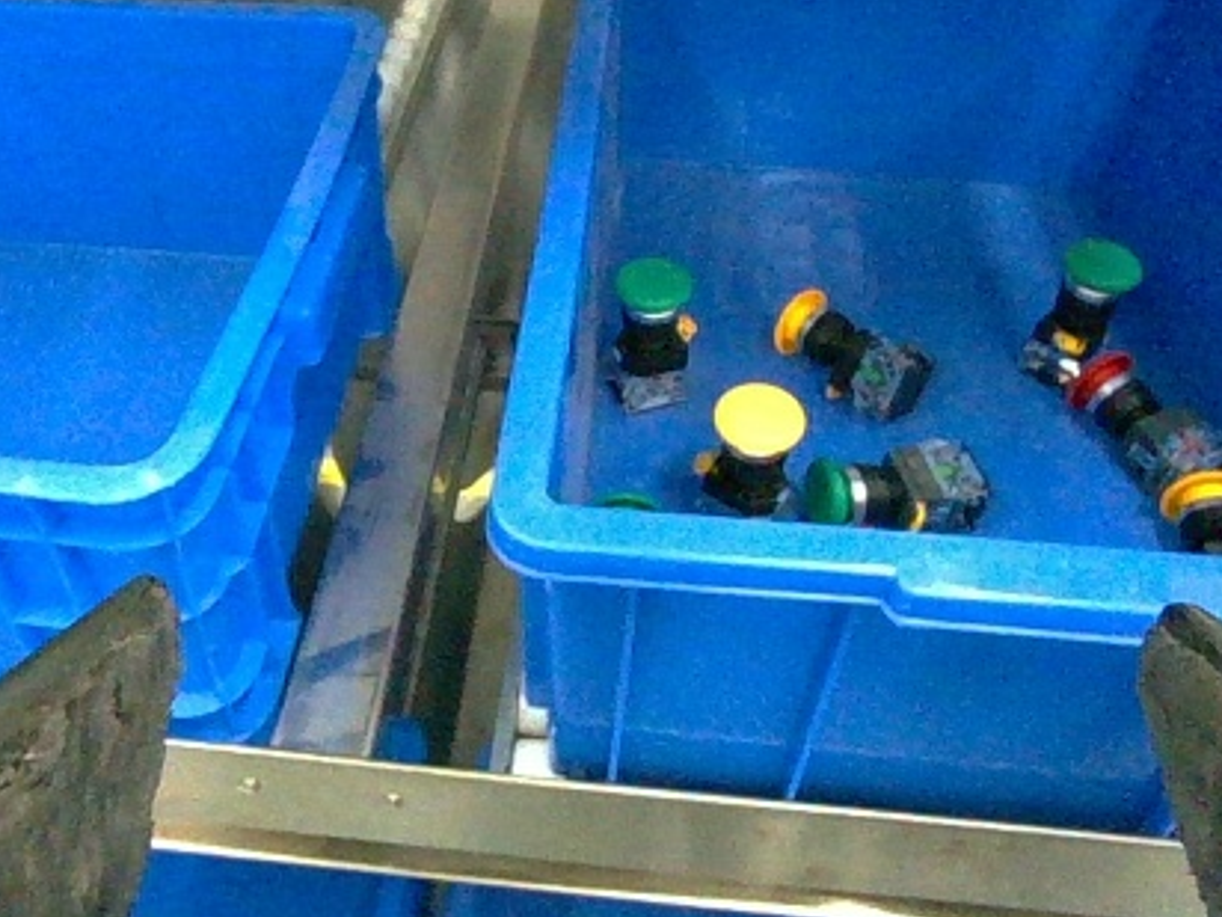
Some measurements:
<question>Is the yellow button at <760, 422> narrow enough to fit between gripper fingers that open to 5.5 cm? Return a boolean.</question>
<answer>True</answer>
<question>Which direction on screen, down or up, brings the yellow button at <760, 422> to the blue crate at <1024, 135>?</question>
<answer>Up</answer>
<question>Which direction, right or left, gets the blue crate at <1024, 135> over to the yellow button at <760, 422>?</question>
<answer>Left</answer>
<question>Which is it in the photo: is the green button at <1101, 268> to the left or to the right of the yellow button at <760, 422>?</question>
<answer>Right</answer>
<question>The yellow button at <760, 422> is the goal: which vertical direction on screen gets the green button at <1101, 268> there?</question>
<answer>Down</answer>
